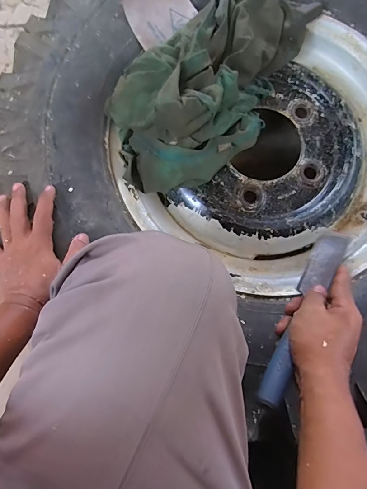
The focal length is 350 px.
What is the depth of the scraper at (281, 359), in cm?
40.9
